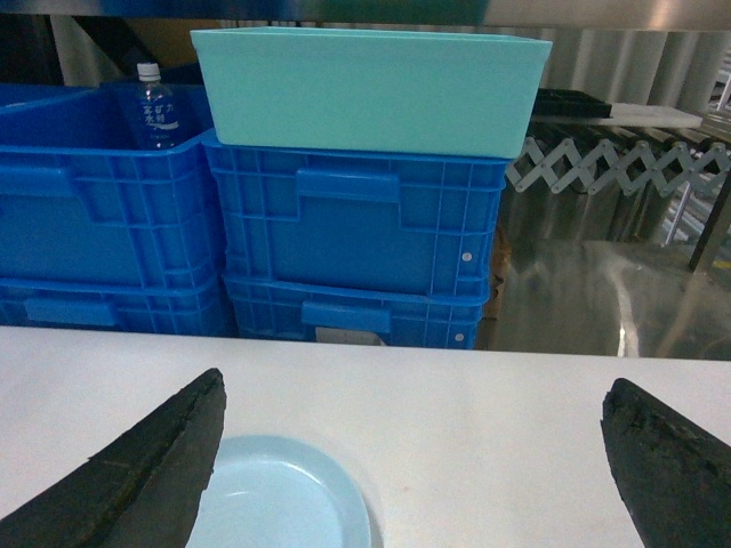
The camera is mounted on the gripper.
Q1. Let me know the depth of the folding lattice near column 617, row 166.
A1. 126.9 cm

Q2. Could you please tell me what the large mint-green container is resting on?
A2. The mint-green container is resting on a blue plastic crate.

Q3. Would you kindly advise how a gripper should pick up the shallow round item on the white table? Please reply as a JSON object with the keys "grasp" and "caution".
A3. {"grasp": "Pinch the rim at one edge, with one finger inside and one outside.", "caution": "Close gently and keep it level while lifting."}

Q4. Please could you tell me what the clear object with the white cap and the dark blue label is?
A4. It is a plastic drink bottle.

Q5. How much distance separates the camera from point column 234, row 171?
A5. 47.6 cm

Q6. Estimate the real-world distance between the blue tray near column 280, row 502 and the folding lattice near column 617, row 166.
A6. 129.1 cm

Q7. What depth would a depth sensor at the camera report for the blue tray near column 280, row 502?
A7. 34.7 cm

